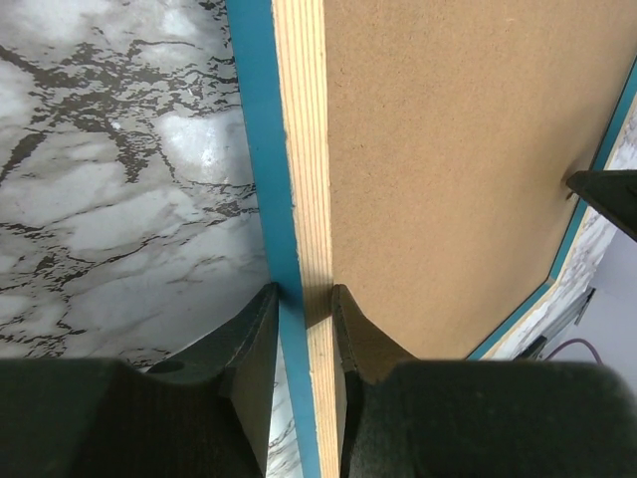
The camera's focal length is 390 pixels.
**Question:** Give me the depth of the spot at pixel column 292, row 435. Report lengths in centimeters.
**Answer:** About 21.8 centimeters

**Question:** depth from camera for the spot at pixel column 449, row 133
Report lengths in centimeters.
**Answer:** About 17.6 centimeters

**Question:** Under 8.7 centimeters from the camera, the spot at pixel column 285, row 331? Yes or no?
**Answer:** No

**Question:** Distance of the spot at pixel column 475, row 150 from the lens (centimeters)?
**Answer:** About 19.7 centimeters

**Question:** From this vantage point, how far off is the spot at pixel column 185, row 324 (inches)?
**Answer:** About 5.2 inches

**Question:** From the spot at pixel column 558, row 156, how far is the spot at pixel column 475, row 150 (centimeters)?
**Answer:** About 12.5 centimeters

